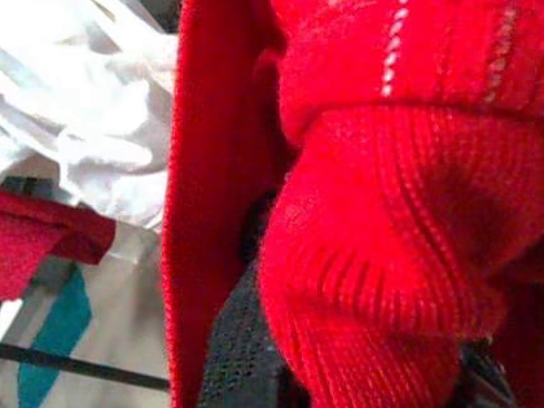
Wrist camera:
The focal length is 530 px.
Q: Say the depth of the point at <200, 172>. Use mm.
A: 87 mm.
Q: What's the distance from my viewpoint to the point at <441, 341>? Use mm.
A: 54 mm.
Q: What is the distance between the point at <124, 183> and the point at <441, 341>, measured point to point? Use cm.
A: 36 cm.
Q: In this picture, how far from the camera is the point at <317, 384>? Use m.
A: 0.05 m.
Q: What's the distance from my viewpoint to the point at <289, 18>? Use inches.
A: 3 in.
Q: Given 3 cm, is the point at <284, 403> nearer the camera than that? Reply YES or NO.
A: NO.
